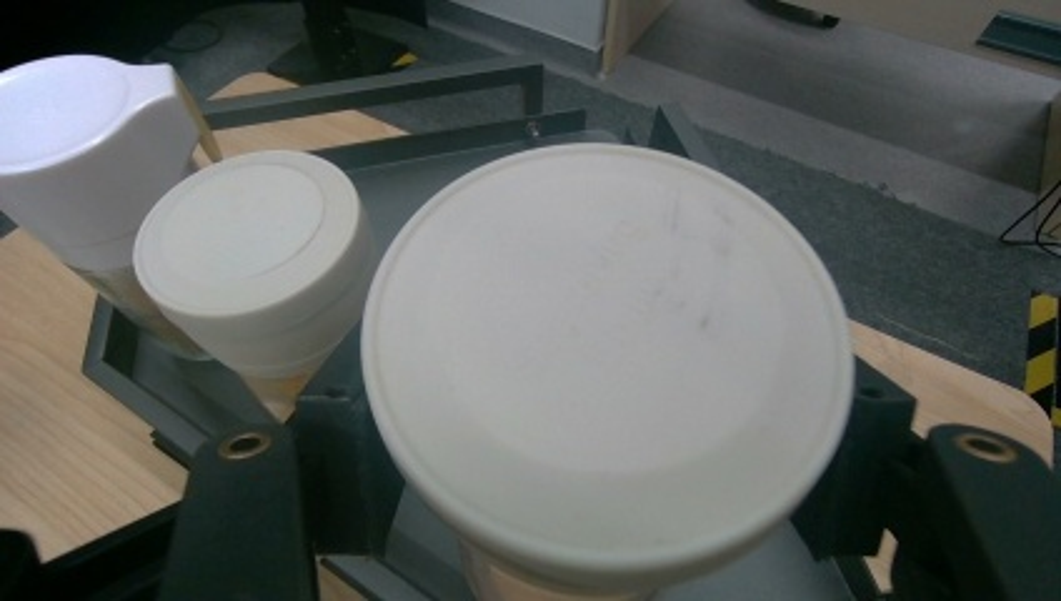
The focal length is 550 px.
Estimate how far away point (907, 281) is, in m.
1.138
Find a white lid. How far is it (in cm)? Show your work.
Pixel: (609, 364)
Endpoints: (439, 193), (770, 524)
Span in pixels = √((770 - 439)² + (524 - 193)²) = 468 px
Real span ≈ 6.0 cm
Distance from the camera = focal length × real span / span in pixels = 550 × 6.0 / 468 = 7.1 cm
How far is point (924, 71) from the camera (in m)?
1.560
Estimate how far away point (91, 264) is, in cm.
17.3
